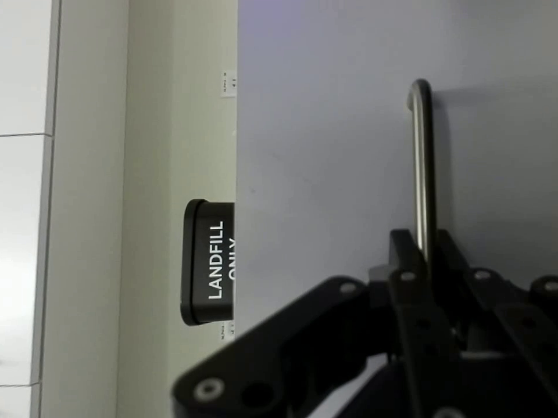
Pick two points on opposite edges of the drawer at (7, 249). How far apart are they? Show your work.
Actual span ≈ 40.8 cm
Edges: (7, 137), (7, 384)
Span in the image = 384 - 137 = 247 px
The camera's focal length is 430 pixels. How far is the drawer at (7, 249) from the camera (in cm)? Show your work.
Depth = focal length × actual span / span in the image = 430 × 40.8 / 247 = 71.0 cm
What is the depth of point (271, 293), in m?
0.187
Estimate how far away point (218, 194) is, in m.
1.034
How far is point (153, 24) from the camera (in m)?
1.084
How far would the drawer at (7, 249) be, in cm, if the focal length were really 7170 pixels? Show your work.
Depth = focal length × actual span / span in the image = 7170 × 40.8 / 247 = 1184.4 cm
